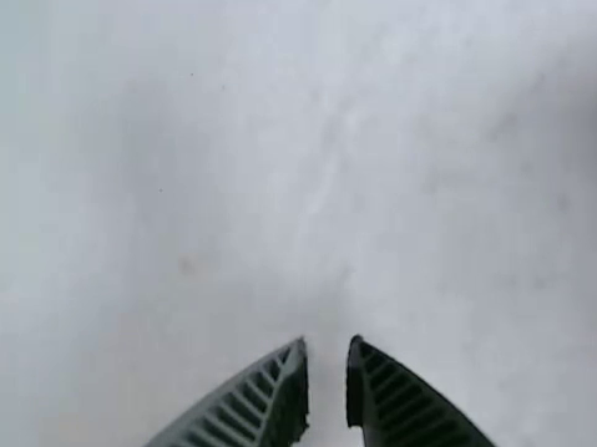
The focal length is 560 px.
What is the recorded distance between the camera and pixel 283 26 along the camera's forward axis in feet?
0.630

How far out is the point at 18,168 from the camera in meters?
0.209

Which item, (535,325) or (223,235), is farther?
(223,235)

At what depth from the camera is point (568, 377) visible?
0.138 metres

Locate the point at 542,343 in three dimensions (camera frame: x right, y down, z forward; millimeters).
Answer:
(63, 31, 142)

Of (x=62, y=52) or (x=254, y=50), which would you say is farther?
(x=62, y=52)

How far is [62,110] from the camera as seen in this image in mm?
211

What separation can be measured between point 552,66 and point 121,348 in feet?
0.506

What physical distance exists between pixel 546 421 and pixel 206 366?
0.313 ft

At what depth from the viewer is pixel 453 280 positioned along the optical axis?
0.502ft

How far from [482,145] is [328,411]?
8.8 centimetres

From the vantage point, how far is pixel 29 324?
0.624ft

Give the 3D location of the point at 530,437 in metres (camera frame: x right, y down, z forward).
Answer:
(0.058, 0.054, 0.137)

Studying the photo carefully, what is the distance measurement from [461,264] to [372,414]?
0.061m

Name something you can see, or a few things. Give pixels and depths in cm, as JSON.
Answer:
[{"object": "counter", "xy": [313, 141], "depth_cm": 17.7}]

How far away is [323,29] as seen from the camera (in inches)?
7.37

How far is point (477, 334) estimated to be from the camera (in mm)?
147

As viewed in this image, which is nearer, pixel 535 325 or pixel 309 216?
pixel 535 325
